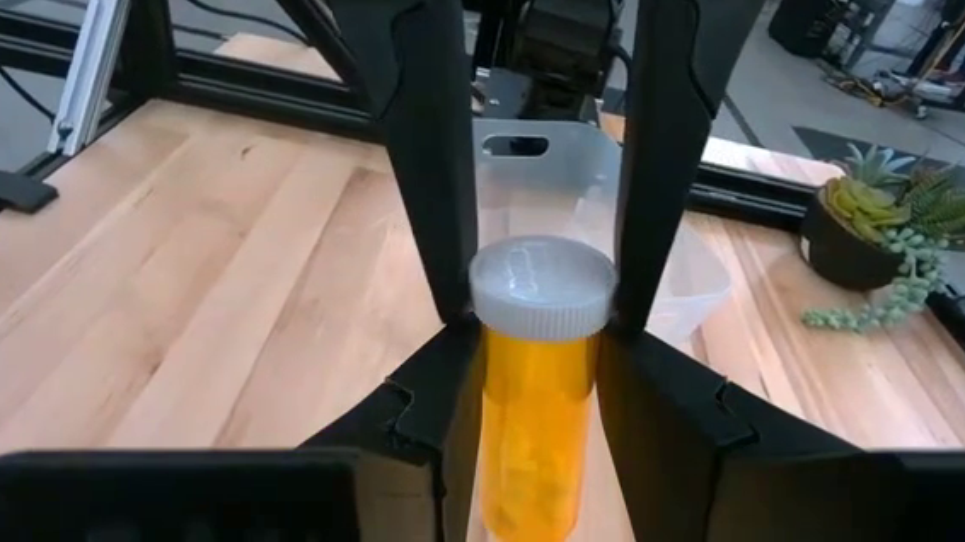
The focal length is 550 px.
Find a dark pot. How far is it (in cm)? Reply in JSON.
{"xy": [849, 261], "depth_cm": 46.1}
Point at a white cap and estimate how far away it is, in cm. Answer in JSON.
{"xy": [543, 278], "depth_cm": 9.6}
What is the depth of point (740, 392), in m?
0.072
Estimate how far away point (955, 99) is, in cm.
382.1
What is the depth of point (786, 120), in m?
3.152
